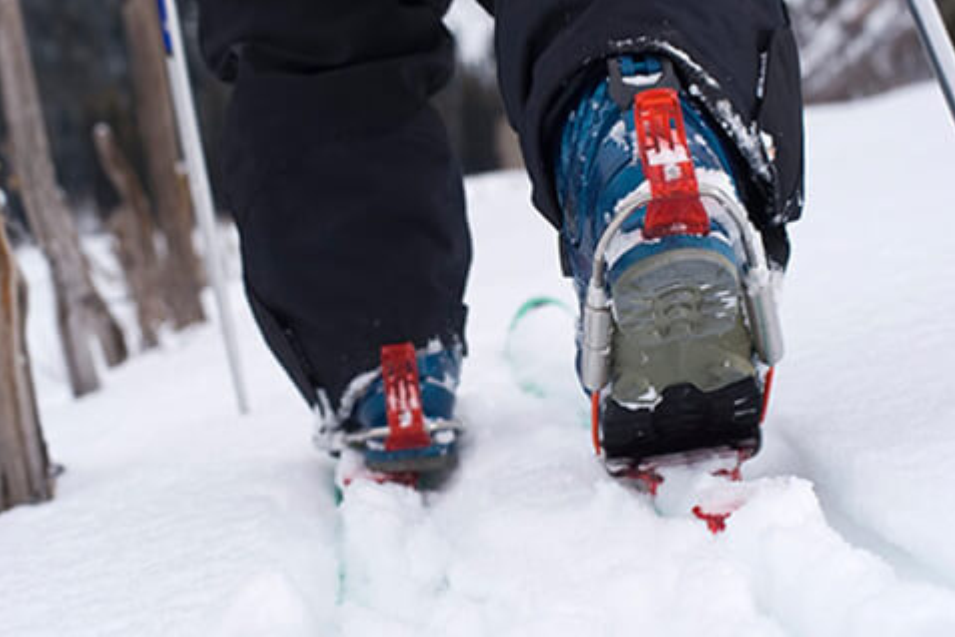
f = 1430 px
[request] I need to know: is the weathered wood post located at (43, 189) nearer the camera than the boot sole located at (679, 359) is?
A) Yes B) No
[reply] B
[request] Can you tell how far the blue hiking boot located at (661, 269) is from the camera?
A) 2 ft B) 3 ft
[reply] B
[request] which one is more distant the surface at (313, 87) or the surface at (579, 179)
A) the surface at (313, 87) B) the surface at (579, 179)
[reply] A
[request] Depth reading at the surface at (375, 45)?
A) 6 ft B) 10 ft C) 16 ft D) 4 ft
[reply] D
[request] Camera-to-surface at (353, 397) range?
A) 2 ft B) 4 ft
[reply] B
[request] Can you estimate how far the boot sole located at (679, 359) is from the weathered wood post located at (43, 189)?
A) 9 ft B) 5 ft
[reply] A
